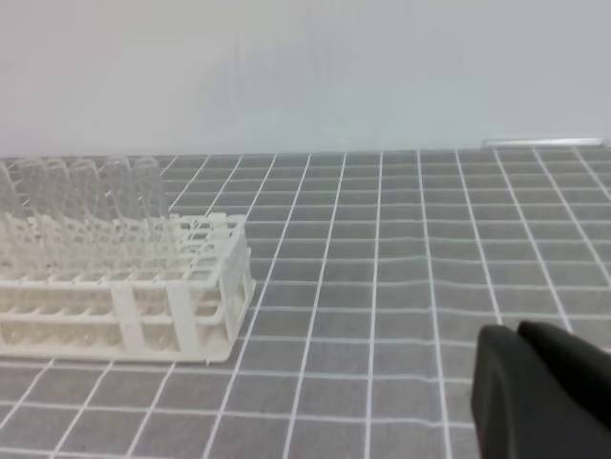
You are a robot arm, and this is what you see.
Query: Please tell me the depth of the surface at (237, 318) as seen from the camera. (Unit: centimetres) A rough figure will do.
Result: 45 centimetres
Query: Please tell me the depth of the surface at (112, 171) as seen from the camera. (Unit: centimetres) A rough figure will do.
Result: 78 centimetres
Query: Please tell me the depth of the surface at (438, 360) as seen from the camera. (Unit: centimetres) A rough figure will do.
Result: 41 centimetres
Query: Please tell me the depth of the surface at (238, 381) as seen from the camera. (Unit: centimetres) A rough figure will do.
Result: 40 centimetres
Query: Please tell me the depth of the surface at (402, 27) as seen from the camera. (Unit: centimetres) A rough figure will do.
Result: 71 centimetres
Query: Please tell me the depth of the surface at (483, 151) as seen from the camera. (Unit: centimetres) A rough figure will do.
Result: 76 centimetres
